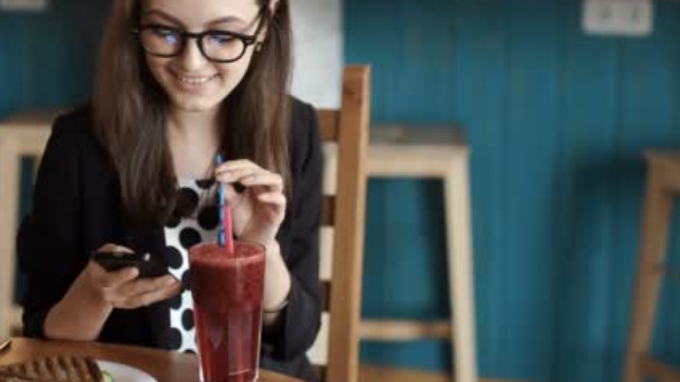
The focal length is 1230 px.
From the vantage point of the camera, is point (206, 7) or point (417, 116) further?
point (417, 116)

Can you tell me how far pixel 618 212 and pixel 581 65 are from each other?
0.36 m

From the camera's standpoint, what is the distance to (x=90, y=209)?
1523 millimetres

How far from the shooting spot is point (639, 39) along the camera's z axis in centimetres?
284

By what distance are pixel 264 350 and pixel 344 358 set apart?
0.11 m

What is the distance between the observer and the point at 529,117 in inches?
116

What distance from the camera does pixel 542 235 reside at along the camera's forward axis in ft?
9.83

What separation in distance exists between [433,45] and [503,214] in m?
0.45

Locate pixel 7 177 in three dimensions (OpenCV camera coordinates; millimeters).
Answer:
(-768, -32, 2848)

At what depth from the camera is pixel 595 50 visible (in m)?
2.87

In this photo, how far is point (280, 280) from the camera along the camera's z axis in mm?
1410

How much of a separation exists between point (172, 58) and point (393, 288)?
1.80 meters

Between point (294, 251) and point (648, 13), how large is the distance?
1539 mm

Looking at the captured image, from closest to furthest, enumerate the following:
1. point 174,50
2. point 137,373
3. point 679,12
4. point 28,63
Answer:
point 137,373 → point 174,50 → point 679,12 → point 28,63

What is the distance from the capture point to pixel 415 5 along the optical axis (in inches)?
117

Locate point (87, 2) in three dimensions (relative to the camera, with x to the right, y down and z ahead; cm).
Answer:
(-66, -49, 322)

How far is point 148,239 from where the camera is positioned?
1520mm

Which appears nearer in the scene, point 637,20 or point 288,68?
point 288,68

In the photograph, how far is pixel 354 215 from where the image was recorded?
56.7 inches

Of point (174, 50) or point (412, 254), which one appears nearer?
point (174, 50)

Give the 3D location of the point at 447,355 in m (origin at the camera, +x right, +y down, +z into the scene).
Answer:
(0.27, 0.42, 3.15)

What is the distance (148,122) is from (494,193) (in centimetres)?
162

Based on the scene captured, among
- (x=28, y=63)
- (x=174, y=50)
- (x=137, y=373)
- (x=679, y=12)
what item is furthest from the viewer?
(x=28, y=63)
